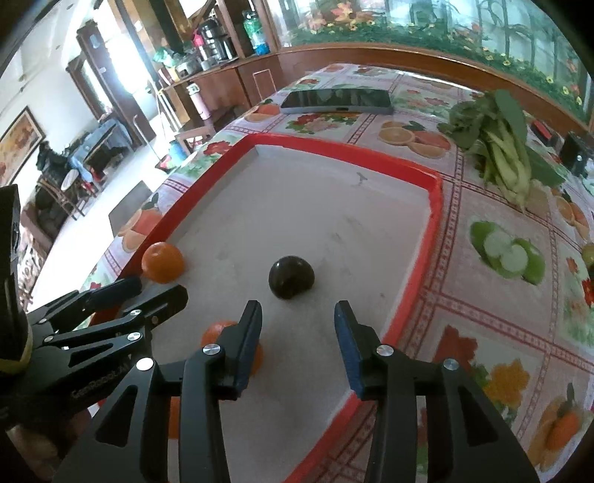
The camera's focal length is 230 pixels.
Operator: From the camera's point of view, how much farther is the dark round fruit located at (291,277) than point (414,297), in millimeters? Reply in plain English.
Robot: The additional distance from the camera to the dark round fruit located at (291,277), beyond point (414,297), is 32 mm.
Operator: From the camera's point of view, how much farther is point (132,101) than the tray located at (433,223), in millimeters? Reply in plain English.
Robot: The additional distance from the camera to point (132,101), beyond the tray located at (433,223), is 2043 mm.
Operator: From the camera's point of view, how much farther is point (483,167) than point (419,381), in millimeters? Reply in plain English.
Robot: The additional distance from the camera to point (483,167), beyond point (419,381), is 105 mm.
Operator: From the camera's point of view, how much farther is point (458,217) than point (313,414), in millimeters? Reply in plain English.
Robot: The additional distance from the camera to point (458,217), beyond point (313,414), is 45 mm.
